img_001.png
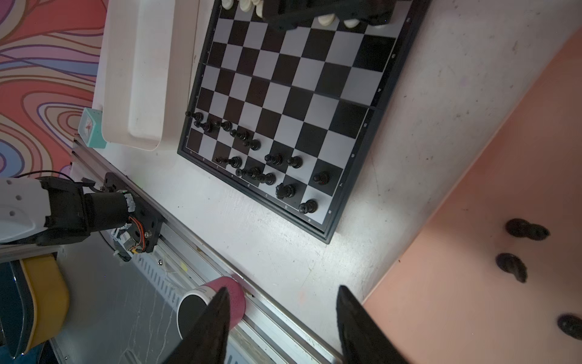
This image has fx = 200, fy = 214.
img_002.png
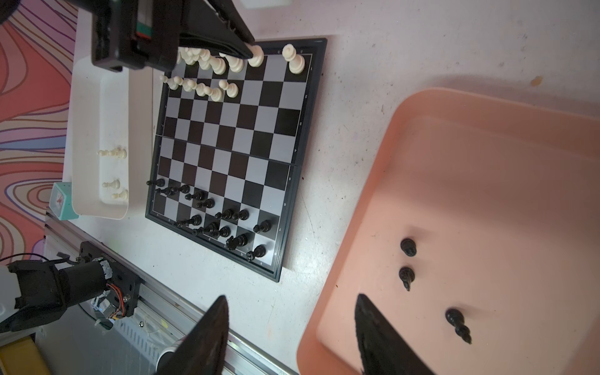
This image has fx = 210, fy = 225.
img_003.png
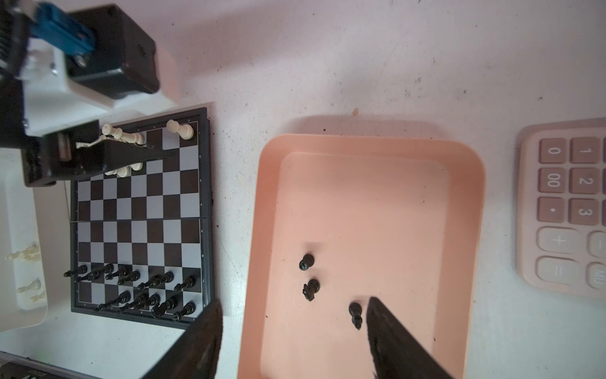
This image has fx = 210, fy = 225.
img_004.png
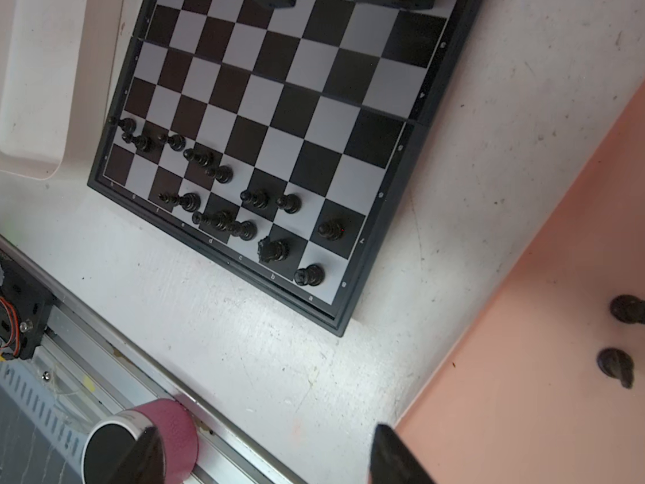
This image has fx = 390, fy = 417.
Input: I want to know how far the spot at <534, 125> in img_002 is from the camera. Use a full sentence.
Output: In camera coordinates, the spot at <534, 125> in img_002 has a depth of 5.9 inches.
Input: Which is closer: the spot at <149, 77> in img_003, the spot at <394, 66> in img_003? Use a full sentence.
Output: Between the spot at <149, 77> in img_003 and the spot at <394, 66> in img_003, the lens is nearest to the spot at <149, 77> in img_003.
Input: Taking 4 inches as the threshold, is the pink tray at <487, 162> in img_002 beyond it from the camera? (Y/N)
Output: Y
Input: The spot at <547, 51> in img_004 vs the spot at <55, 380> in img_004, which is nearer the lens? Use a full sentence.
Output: When the spot at <547, 51> in img_004 and the spot at <55, 380> in img_004 are compared by distance to the camera, the closer is the spot at <547, 51> in img_004.
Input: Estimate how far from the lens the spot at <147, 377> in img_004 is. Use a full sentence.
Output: The camera's distance to the spot at <147, 377> in img_004 comes out to 12.5 inches.
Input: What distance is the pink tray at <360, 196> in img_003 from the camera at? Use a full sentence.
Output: The estimated depth of the pink tray at <360, 196> in img_003 from the camera is 8.6 inches.
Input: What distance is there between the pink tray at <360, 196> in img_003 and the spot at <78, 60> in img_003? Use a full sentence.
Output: The real-world distance between the pink tray at <360, 196> in img_003 and the spot at <78, 60> in img_003 is approximately 8.7 inches.
